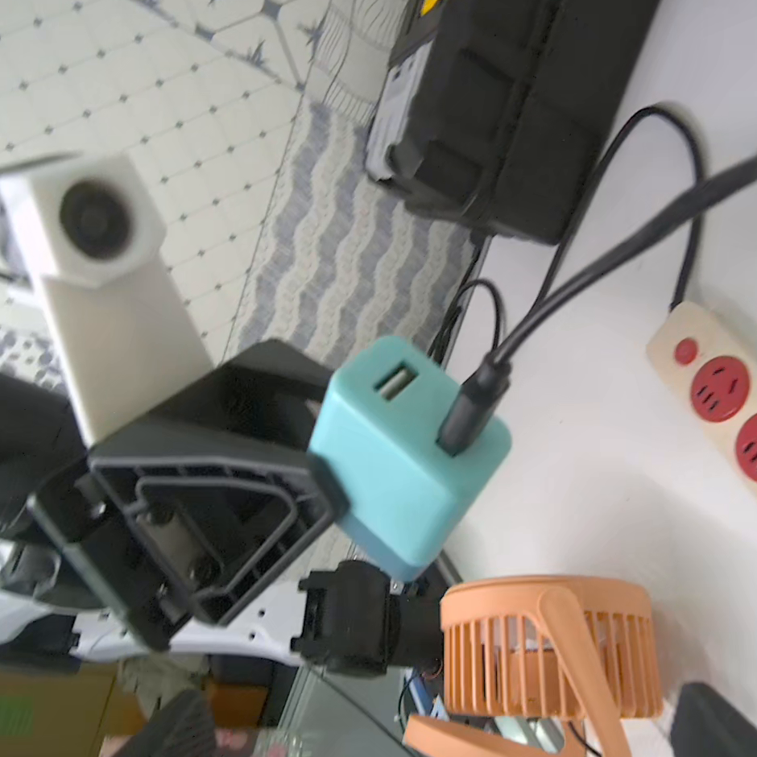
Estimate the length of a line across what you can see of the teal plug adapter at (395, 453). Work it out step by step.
Real size ≈ 4.3 cm
Opposite edges: (326, 394), (464, 513)
Size in pixels = sqrt((464 - 326)^2 + (513 - 394)^2) = 182 px
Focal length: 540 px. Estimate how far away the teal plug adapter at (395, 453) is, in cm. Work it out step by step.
Distance from the camera = focal length * real size / size in pixels = 540 * 4.3 / 182 = 12.8 cm
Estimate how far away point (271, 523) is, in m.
0.163
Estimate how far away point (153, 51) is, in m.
0.583
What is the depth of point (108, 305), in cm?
17.5
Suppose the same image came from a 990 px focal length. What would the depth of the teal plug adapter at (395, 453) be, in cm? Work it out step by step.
Distance from the camera = focal length * real size / size in pixels = 990 * 4.3 / 182 = 23.4 cm
